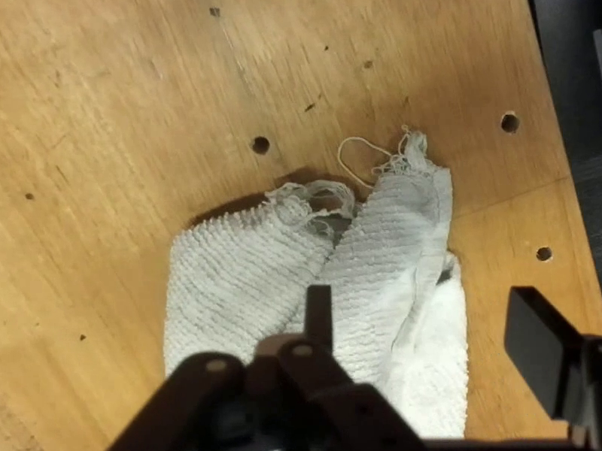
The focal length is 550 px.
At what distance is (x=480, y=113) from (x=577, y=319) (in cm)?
14.2

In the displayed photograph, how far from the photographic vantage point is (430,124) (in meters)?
0.29

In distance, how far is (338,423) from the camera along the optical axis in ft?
0.29

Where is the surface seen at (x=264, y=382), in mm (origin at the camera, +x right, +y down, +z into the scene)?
(-8, 34, 119)

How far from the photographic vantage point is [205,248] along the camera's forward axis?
0.29 meters

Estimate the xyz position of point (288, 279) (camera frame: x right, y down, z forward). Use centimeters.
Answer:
(-0.7, 2.9, 29.5)

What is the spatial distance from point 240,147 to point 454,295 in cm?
14.5

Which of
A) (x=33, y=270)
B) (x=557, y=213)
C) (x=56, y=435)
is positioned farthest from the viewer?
(x=56, y=435)

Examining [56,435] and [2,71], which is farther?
[56,435]

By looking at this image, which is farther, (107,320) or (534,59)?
(107,320)

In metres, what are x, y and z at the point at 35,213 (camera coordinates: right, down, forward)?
(-0.151, -0.007, 0.321)

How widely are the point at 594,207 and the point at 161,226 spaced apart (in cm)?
133.3

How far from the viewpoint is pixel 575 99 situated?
14.67 inches

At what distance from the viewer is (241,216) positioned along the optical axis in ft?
0.94

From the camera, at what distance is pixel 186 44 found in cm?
28.5

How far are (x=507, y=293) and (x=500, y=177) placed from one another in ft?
0.24

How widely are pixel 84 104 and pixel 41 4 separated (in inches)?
1.98

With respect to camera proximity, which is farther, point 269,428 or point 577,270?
point 577,270

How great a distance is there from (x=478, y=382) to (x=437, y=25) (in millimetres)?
218

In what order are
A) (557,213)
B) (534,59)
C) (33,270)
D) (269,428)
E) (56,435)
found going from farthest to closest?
(56,435) → (33,270) → (557,213) → (534,59) → (269,428)

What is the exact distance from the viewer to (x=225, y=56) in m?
0.28

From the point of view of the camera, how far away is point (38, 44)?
28.8 centimetres

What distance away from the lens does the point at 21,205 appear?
0.32 meters
